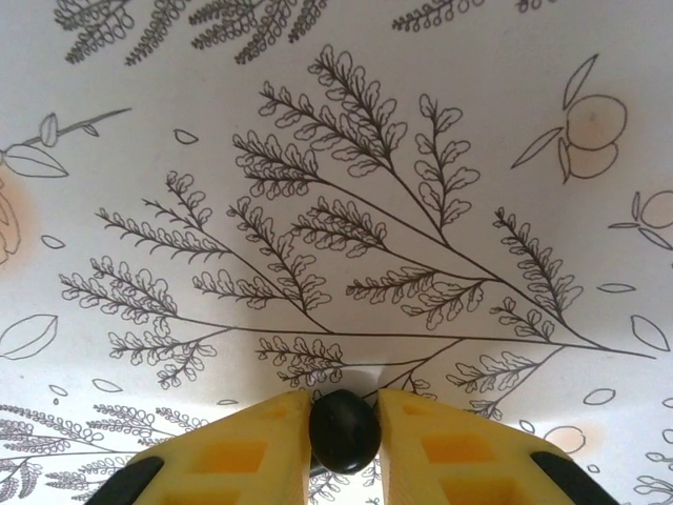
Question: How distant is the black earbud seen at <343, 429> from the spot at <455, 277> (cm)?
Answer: 4.0cm.

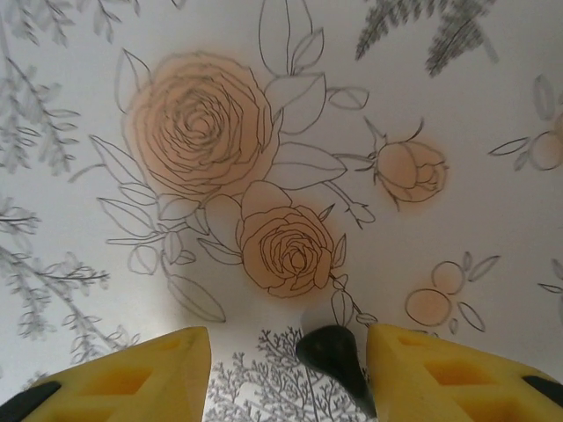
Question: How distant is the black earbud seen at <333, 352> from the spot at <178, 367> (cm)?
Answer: 4.1cm.

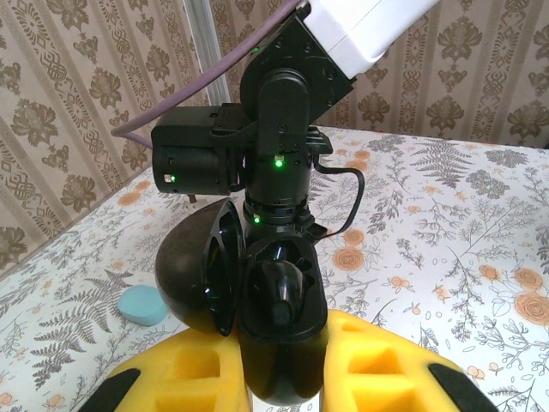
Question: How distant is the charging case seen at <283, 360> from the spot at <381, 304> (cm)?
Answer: 33.8cm.

